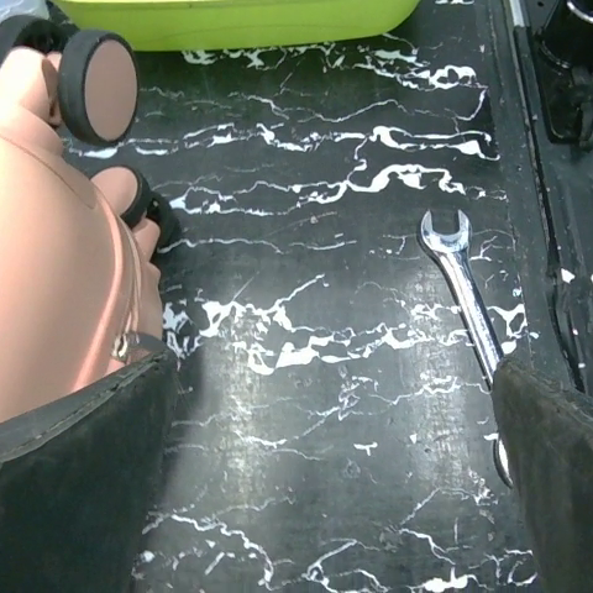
Query: Need the left-right offset of the black wheel at <21, 31> wrt the fingertips. Answer in centimetres. Reply in plain English.
Result: Just about 14.0 cm left.
Query: How far ahead along the tool axis is the black wheel at <21, 31> from the TCP in centimetres? Reply in plain English.
Result: 16.1 cm in the pointing direction.
